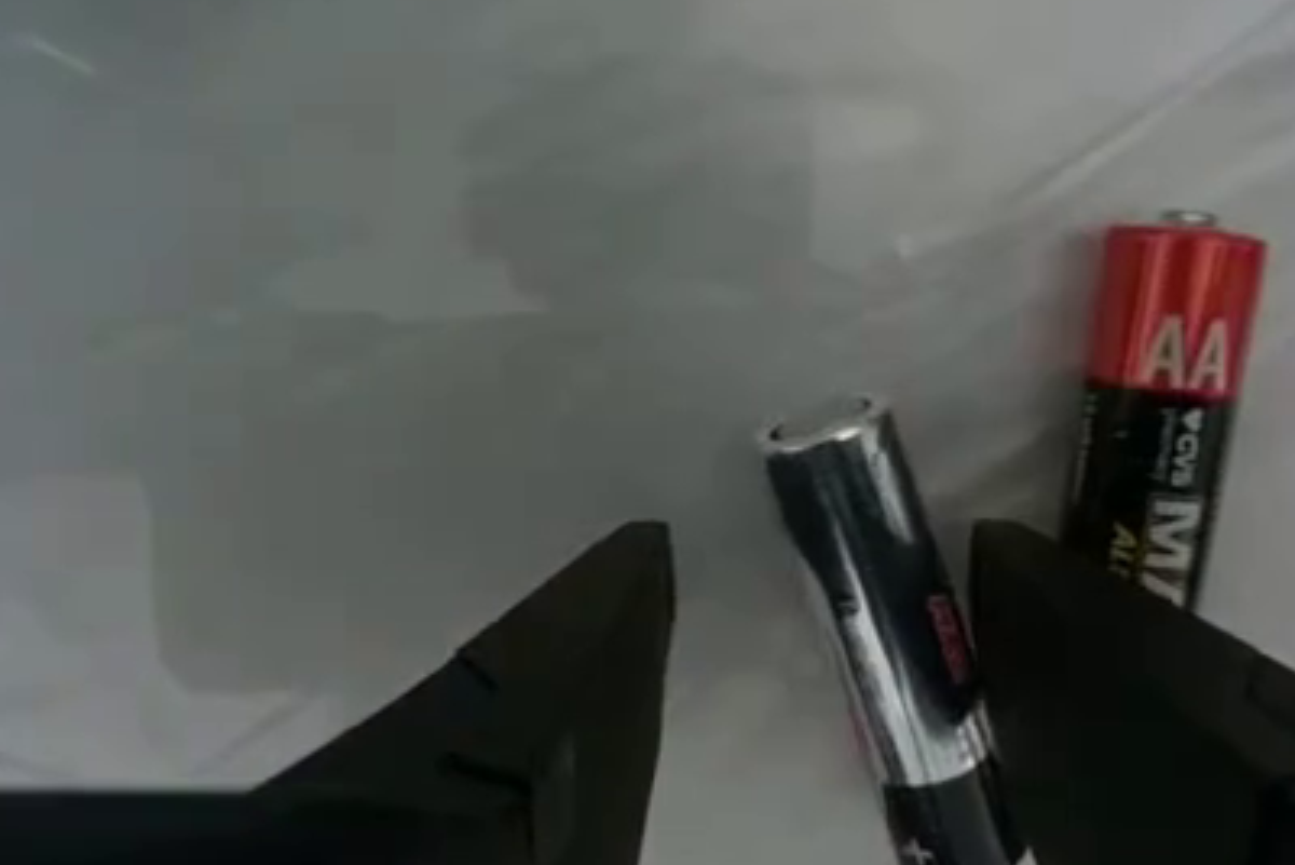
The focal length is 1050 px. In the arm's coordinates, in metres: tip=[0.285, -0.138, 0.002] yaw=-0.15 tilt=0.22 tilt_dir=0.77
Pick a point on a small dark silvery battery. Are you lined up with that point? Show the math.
Small dark silvery battery: pixel (898, 643)
Spot straight below the gripper: (809, 568)
Gap right in the image: about 0.007 m
Gap up in the image: about -0.004 m
Image right, in the arm's axes = (cos(yaw), sin(yaw)) = (cos(-0.15), sin(-0.15)) = (0.989, -0.149)
Image up, in the arm's axes = (-sin(yaw), cos(yaw)) = (0.149, 0.989)
Move = gap right * image right + gap up * image up = 0.007 * (0.989, -0.149) + (-0.004) * (0.149, 0.989) = (0.006, -0.005) m
New position = tip + move = (0.285, -0.138) + (0.006, -0.005) = (0.291, -0.143) m
Length of the move = sqrt(0.006^2 + (-0.005)^2) = 0.008 m
Lined up (within 0.02 m)? 0.008 < 0.02, so yes
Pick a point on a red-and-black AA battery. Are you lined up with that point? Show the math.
Red-and-black AA battery: pixel (1157, 409)
Spot straight below the gripper: (809, 568)
Gap right in the image: about 0.031 m
Gap up in the image: about 0.018 m
Image right, in the arm's axes = (cos(yaw), sin(yaw)) = (cos(-0.15), sin(-0.15)) = (0.989, -0.149)
Image up, in the arm's axes = (-sin(yaw), cos(yaw)) = (0.149, 0.989)
Move = gap right * image right + gap up * image up = 0.031 * (0.989, -0.149) + 0.018 * (0.149, 0.989) = (0.033, 0.013) m
New position = tip + move = (0.285, -0.138) + (0.033, 0.013) = (0.318, -0.125) m
Length of the move = sqrt(0.033^2 + 0.013^2) = 0.035 m
Lined up (within 0.02 m)? 0.035 >= 0.02, so no
